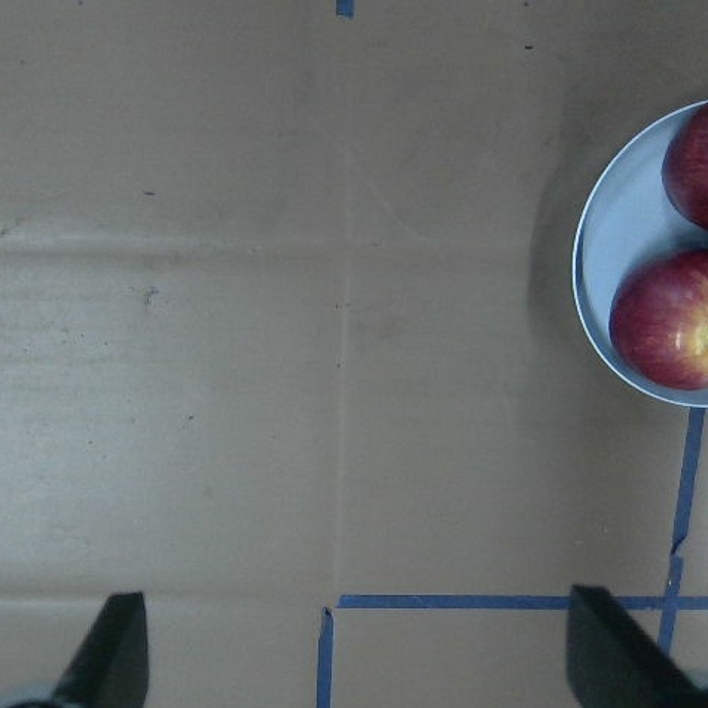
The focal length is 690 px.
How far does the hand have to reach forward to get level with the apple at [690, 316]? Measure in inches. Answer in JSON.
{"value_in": 8.2}
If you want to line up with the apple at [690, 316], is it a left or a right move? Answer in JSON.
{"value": "right"}
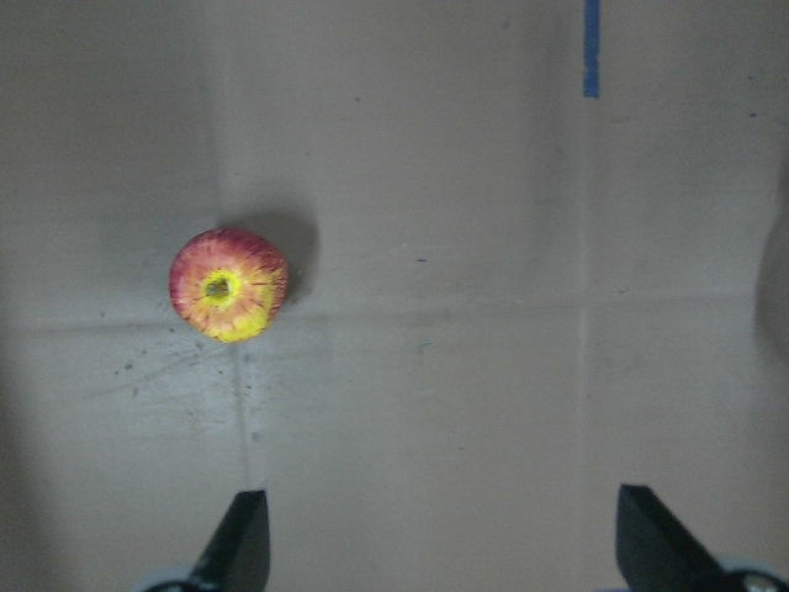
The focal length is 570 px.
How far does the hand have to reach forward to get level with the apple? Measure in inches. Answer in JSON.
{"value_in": 6.9}
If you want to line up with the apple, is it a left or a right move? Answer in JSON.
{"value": "left"}
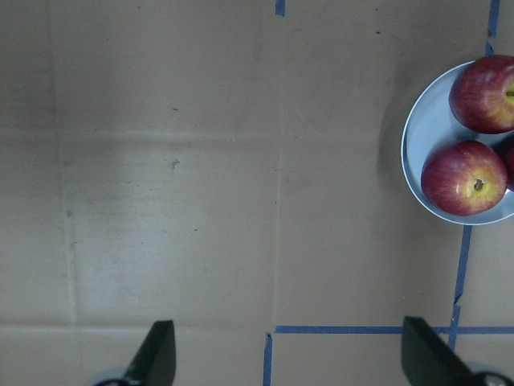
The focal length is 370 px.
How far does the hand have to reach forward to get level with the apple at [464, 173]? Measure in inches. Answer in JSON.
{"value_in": 8.4}
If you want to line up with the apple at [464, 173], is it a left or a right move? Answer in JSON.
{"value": "right"}
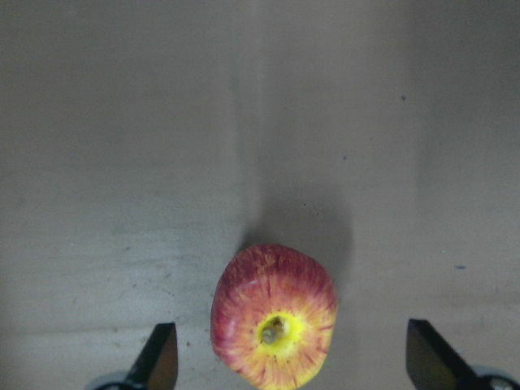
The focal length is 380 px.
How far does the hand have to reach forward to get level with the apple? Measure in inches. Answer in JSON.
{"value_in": 0.5}
